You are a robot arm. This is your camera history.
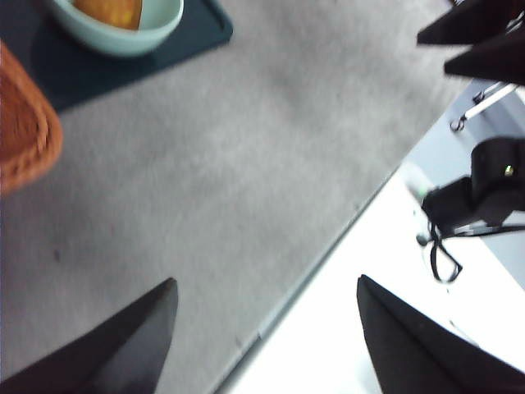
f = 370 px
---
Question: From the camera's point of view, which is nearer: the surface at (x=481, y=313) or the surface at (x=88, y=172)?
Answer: surface at (x=88, y=172)

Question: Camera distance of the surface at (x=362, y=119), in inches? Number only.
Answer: 20.8

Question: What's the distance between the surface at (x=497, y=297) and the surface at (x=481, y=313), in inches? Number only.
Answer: 2.1

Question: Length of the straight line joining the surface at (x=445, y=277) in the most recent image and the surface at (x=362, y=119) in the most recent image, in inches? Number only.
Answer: 9.4

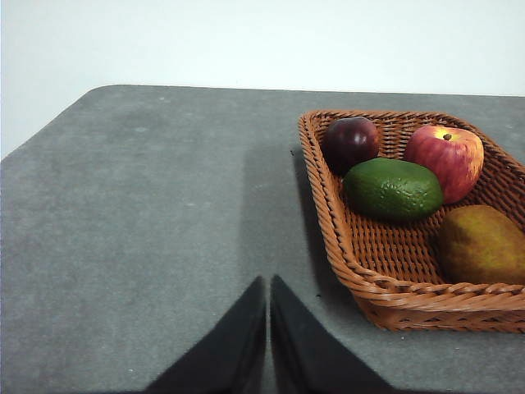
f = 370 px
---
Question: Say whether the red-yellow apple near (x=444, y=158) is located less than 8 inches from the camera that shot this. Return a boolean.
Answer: false

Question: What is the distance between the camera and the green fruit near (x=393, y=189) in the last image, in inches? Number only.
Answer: 12.2

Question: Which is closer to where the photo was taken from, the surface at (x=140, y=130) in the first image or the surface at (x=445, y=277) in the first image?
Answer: surface at (x=140, y=130) in the first image

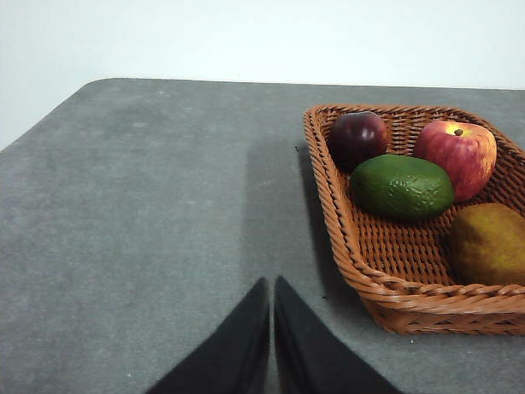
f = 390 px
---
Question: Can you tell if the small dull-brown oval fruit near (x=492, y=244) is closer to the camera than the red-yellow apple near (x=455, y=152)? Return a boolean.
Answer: true

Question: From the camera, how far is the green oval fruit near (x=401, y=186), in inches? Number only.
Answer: 12.1

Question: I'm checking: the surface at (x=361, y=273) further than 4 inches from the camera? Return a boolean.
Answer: true

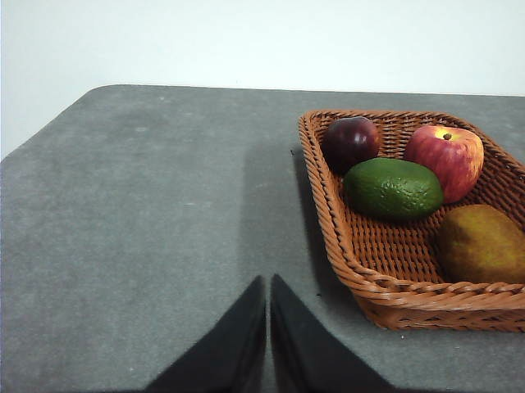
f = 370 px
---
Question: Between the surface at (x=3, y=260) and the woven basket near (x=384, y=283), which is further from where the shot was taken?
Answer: surface at (x=3, y=260)

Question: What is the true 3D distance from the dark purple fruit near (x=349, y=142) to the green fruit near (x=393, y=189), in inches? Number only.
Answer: 3.4

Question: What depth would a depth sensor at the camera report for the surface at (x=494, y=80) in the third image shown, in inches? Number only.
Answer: 28.3

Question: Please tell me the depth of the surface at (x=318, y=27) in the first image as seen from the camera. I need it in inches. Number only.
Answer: 21.9

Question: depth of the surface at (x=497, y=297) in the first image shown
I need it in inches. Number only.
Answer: 20.9

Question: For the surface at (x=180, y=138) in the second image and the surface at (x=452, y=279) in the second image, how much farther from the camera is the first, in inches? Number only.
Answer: 8.9

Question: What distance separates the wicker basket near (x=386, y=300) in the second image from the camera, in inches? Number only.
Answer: 7.9

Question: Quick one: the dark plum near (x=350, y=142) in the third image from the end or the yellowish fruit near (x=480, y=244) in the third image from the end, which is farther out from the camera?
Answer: dark plum

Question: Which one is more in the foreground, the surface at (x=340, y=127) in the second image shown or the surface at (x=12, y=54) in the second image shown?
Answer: surface at (x=340, y=127) in the second image shown

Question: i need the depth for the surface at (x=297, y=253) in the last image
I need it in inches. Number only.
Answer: 12.3

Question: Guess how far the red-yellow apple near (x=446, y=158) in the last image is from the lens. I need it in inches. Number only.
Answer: 13.1

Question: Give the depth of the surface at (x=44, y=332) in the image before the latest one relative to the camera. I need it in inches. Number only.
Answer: 9.6

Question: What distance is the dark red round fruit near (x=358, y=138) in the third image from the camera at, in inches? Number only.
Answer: 14.8

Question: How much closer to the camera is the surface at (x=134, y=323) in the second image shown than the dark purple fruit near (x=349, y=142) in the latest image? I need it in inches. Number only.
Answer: 5.1

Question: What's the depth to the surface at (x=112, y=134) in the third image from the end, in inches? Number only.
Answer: 19.6

